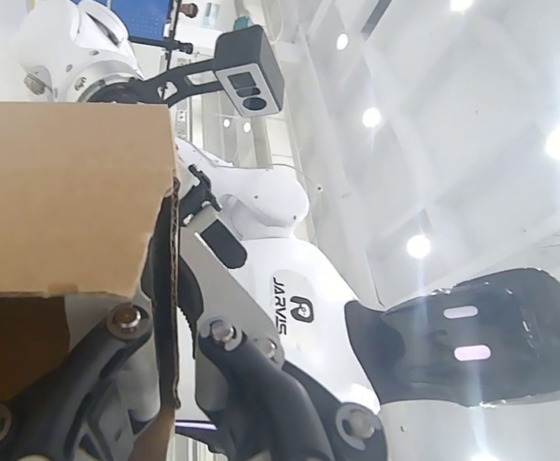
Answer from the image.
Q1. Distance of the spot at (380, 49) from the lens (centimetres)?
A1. ~591 centimeters

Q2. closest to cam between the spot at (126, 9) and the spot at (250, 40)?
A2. The spot at (250, 40)

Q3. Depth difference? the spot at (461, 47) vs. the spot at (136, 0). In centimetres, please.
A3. ~222 centimeters

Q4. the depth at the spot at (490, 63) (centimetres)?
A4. ~479 centimeters

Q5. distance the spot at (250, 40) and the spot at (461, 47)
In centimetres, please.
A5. ~560 centimeters

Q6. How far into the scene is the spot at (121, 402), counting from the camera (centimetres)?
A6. ~8 centimeters

